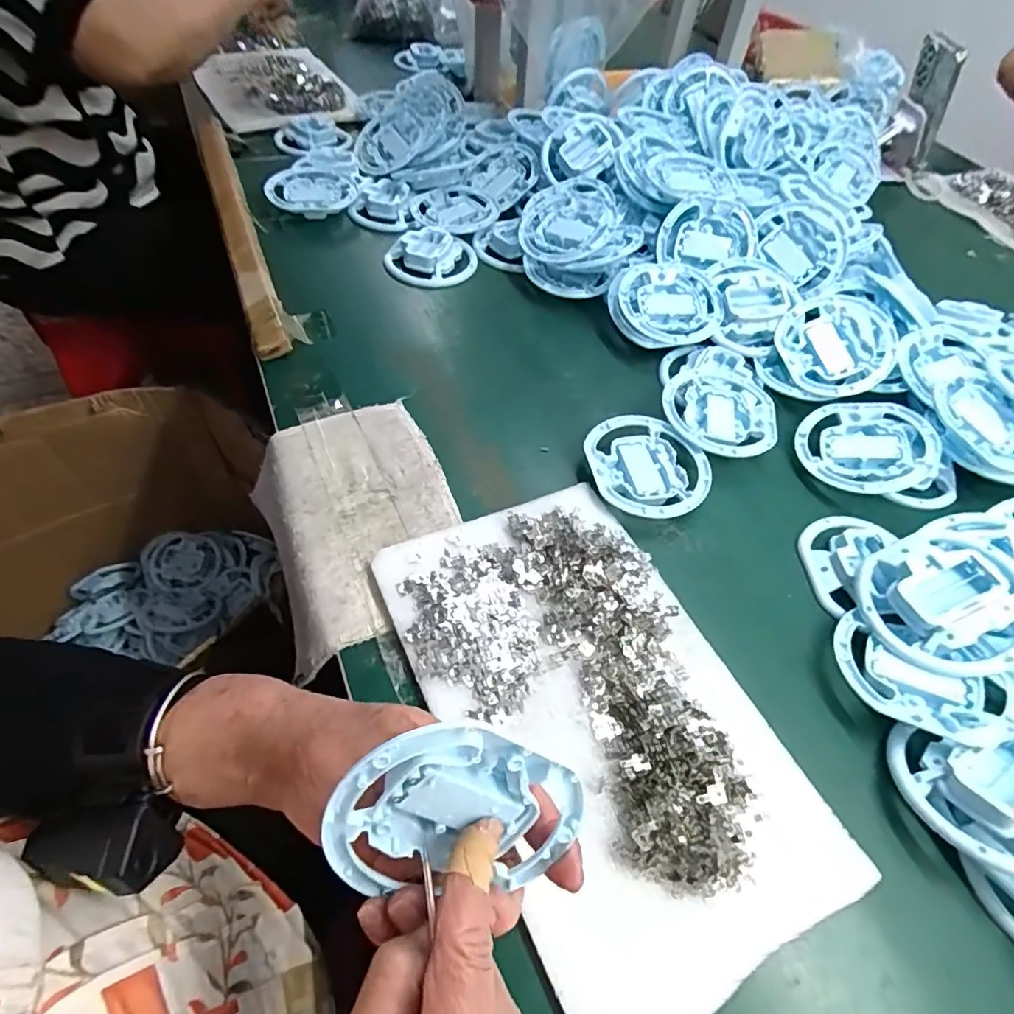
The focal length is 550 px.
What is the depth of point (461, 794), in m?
0.22
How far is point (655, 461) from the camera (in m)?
0.45
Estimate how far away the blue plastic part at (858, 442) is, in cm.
47.9
